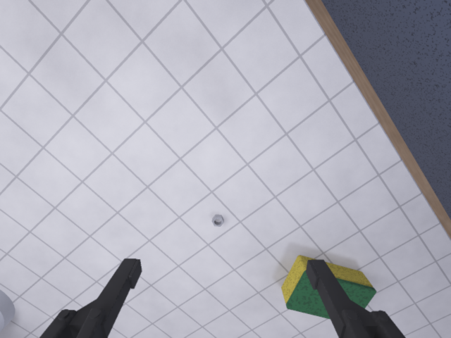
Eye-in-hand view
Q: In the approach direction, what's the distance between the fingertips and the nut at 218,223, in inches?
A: 4.6in
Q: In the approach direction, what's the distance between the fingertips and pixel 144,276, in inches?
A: 4.7in
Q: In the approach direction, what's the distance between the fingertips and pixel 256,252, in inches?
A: 4.7in
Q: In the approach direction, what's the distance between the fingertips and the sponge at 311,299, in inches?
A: 3.4in
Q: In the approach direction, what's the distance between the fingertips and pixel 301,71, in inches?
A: 4.8in
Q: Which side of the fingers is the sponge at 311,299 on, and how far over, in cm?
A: Right by 10.7cm
